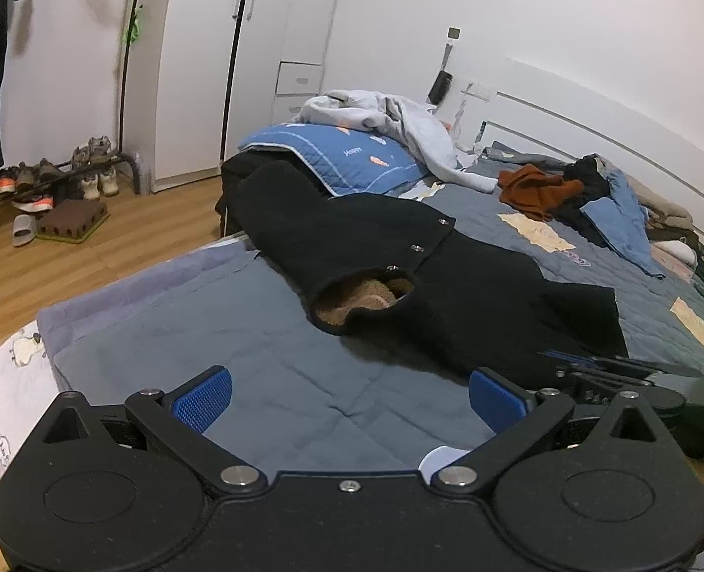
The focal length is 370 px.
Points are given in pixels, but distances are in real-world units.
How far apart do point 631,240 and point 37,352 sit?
53.67 inches

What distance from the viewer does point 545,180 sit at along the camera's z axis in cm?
100.8

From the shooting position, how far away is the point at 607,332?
1.313 ft

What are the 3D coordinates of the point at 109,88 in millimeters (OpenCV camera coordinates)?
(-1239, -1003, 1397)

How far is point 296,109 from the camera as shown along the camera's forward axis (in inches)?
82.43

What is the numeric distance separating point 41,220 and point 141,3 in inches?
42.66

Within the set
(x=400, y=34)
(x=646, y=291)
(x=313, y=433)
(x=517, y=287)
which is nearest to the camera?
(x=313, y=433)

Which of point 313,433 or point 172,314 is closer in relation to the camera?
point 313,433

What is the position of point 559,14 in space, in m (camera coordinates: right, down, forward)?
(1.003, -1.300, 1.219)

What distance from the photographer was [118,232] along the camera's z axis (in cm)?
129.1

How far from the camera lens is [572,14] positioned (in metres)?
1.180

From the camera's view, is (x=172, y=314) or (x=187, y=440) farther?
(x=172, y=314)

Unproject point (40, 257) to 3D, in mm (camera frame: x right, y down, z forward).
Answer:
(-1187, -100, 1044)

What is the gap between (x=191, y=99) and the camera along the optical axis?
146.3cm

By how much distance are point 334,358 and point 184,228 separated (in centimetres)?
127.8

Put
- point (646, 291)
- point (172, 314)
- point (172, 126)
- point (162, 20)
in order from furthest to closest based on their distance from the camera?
point (172, 126), point (162, 20), point (646, 291), point (172, 314)

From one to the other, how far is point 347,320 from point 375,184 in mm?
503

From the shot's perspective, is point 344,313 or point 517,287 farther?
point 517,287

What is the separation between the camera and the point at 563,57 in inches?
51.34

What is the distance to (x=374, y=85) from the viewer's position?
1.967 meters

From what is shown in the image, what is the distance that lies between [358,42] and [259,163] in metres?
1.555

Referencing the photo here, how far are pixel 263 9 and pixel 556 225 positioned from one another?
1.671 meters

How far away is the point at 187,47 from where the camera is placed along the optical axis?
4.216 feet
